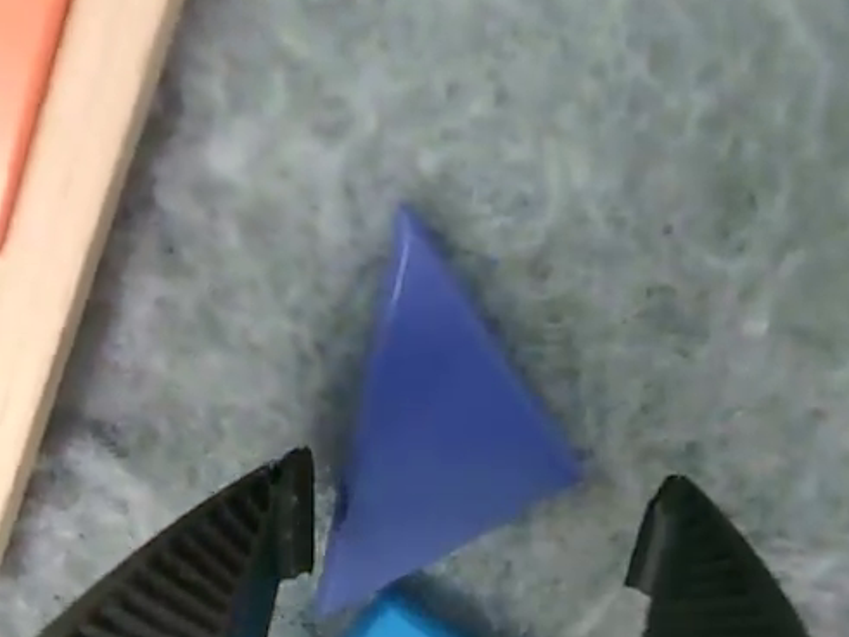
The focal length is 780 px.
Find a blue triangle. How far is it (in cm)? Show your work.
Location: (459, 449)
Opposite edges: (360, 411), (575, 457)
Size in the image = √((575 − 360)² + (457 − 411)²) = 220 px
Real size ≈ 3.1 cm
Distance from the camera = focal length × real size ÷ size in the image = 780 × 3.1 ÷ 220 = 11.0 cm
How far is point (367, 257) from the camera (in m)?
0.107
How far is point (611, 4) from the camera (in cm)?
9.5
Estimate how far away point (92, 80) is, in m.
0.091
